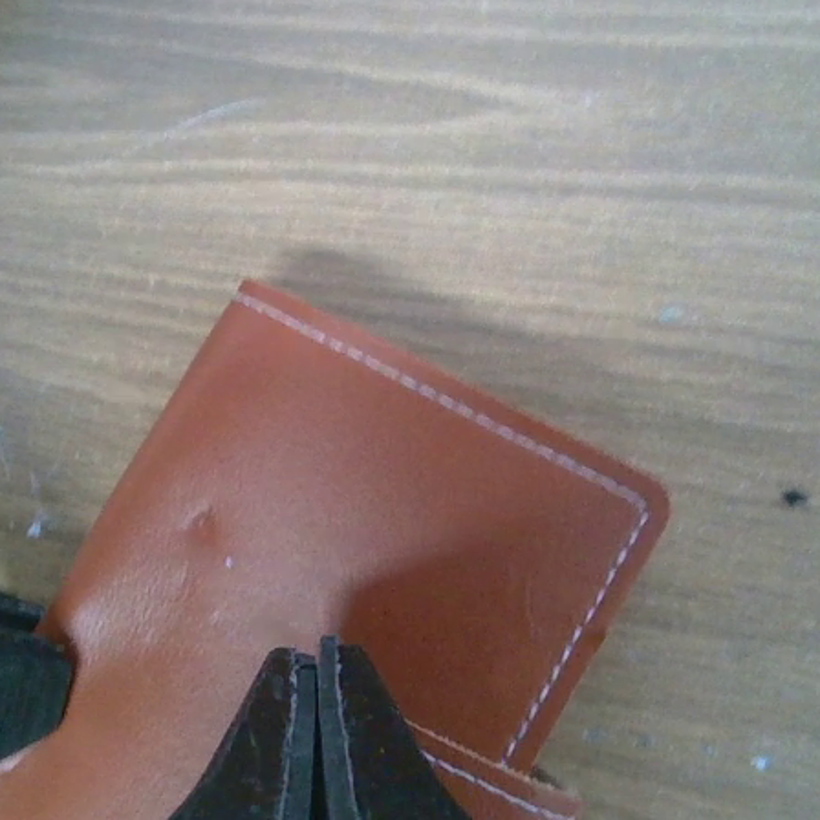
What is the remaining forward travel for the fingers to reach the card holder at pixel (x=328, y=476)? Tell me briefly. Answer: Roughly 22 mm.
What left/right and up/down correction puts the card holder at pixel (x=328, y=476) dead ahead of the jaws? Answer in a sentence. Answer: Slide 2 mm to the right and 20 mm up.
